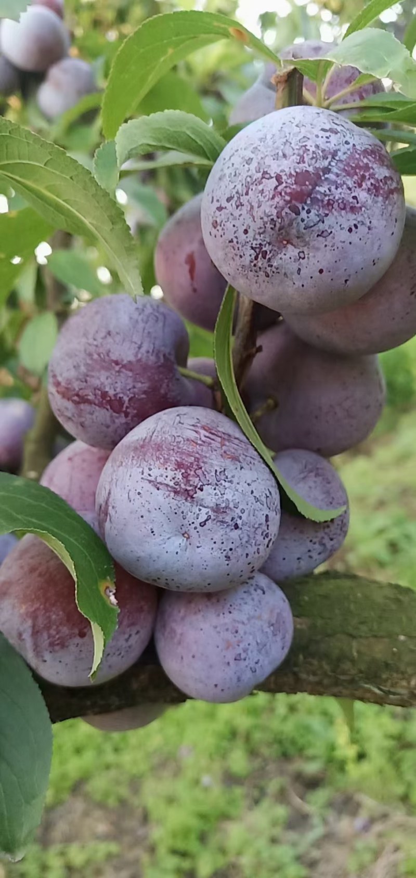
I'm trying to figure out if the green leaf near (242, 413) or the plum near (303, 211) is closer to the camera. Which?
the plum
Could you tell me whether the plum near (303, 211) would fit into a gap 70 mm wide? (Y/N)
Y
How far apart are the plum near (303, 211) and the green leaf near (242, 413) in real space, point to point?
65 mm
